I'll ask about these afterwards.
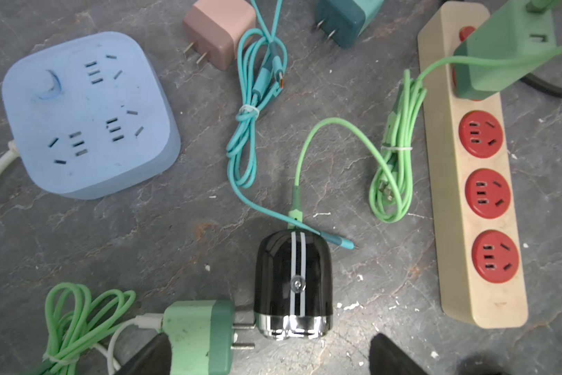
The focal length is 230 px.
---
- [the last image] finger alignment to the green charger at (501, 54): Right: 15.0 centimetres, up: 10.5 centimetres.
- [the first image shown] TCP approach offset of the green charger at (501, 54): 11.5 centimetres.
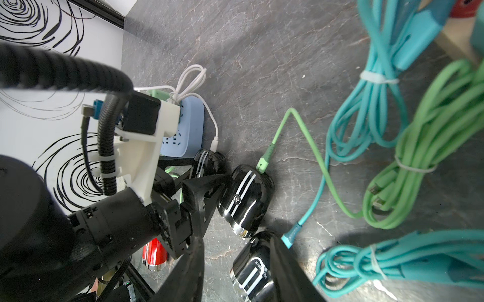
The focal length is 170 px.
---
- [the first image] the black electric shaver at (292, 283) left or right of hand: Right.
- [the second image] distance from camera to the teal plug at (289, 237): 16.4 centimetres.
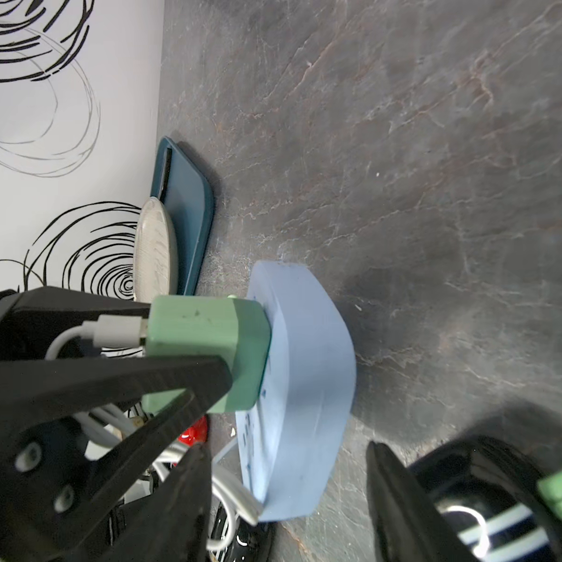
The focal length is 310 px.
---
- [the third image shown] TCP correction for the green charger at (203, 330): Left: 3.2 centimetres, up: 2.1 centimetres.
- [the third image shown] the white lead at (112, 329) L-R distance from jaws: Left: 6.7 centimetres.
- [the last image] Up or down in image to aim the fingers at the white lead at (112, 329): Up.
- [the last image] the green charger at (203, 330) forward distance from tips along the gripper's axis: 3.2 centimetres.
